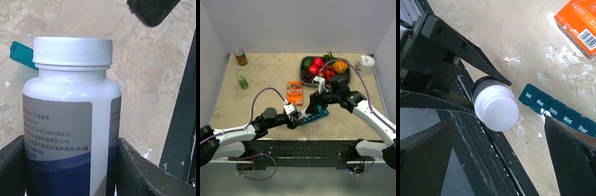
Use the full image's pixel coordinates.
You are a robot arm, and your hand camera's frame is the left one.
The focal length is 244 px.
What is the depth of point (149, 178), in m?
0.086
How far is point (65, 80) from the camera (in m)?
0.105
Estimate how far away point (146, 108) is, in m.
0.316
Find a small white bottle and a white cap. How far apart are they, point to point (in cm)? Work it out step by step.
Small white bottle: at (69, 96), depth ~ 10.2 cm
White cap: at (72, 52), depth ~ 10.3 cm
Gap in the image plane ~ 1.9 cm
Depth gap = 10.3 - 10.2 = 0.1 cm
Straight-line distance = sqrt(gap in the image plane**2 + depth gap**2) = sqrt(1.9**2 + 0.1**2) = 1.9 cm
